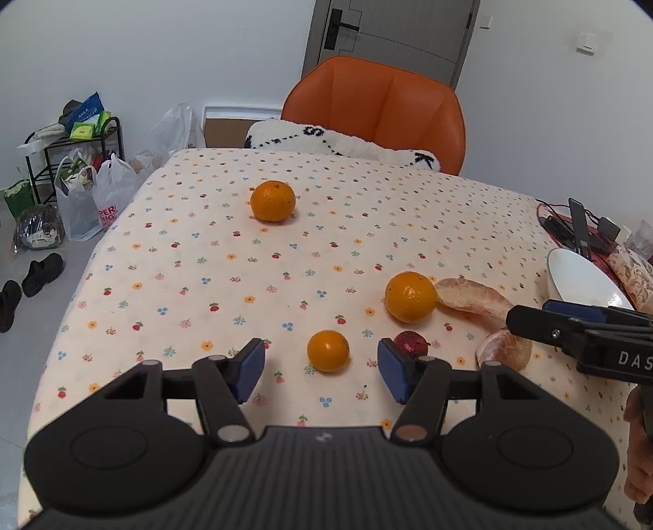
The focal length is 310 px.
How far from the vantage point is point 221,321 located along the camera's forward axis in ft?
0.635

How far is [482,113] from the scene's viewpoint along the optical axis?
1.251 metres

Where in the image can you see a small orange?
(328,350)

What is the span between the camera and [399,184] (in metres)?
0.411

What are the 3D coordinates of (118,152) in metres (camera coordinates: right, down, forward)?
(-1.177, -0.690, 1.350)

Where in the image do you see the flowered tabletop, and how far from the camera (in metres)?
(196, 253), 0.237 metres

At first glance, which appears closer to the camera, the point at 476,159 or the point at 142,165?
the point at 142,165

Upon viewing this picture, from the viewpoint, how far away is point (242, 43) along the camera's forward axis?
1.155 metres

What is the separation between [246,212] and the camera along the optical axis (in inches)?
11.52

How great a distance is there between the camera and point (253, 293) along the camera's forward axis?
8.53 inches

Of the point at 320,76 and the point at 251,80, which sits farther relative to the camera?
the point at 251,80

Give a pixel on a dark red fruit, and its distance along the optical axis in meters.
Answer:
(412, 343), 0.185 meters

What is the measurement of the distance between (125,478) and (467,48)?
6.523 ft

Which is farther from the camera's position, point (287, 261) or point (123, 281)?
point (287, 261)

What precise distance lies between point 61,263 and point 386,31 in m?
1.970

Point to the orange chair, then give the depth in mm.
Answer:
(379,109), 722 mm

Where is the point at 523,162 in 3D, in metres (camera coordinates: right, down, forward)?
(0.862, -0.475, 1.040)

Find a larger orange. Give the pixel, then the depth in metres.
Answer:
(411,296), 0.204 metres

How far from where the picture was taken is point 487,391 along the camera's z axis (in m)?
0.073

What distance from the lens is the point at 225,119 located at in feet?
4.411

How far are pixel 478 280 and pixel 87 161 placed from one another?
175.4 centimetres

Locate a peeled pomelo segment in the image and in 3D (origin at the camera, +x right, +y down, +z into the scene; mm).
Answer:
[469,301], at (115, 22, 220)

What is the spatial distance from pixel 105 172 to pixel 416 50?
1.664 m
